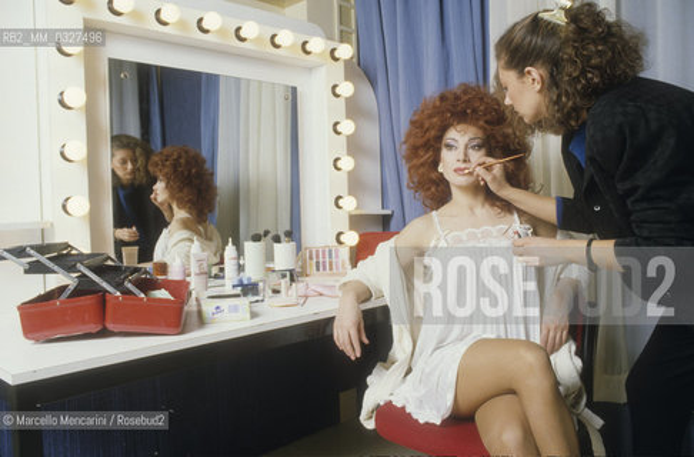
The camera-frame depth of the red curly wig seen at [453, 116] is 2.3 metres.
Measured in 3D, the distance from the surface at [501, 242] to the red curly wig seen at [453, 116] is 0.4 metres.
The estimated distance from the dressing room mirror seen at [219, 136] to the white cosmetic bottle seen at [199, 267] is 0.5 metres.
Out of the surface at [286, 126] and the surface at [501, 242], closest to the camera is the surface at [501, 242].
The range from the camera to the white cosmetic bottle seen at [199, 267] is 2.3 metres.
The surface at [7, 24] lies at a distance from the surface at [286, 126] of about 1.0 metres.
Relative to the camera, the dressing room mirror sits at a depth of 2.5 metres.
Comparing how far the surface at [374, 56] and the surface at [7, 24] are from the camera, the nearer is the surface at [7, 24].
